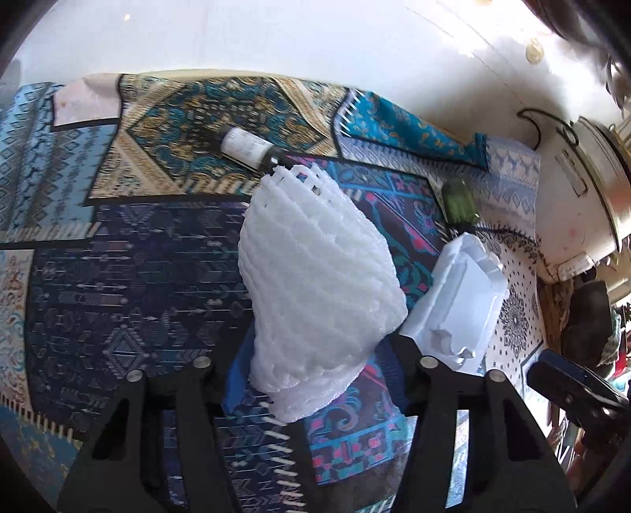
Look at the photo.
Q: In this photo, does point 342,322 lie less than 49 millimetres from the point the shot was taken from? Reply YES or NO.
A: NO
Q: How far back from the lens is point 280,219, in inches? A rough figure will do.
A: Estimated at 4 inches.
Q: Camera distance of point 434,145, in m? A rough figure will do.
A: It's roughly 0.25 metres from the lens.
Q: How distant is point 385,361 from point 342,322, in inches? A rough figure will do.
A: That's roughly 1 inch.
